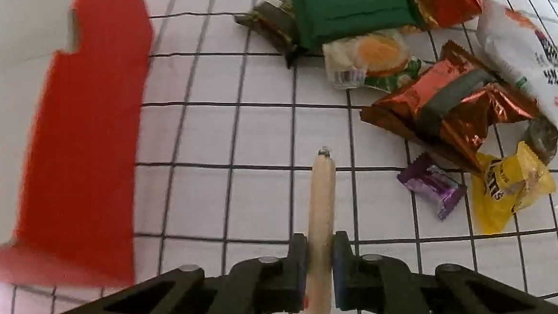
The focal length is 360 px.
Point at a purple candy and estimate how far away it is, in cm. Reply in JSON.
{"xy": [422, 176], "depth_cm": 22.4}
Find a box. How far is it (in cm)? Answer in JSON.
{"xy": [45, 35], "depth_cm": 23.0}
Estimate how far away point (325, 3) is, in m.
0.236
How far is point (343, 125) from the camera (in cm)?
24.2
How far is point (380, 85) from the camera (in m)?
0.234
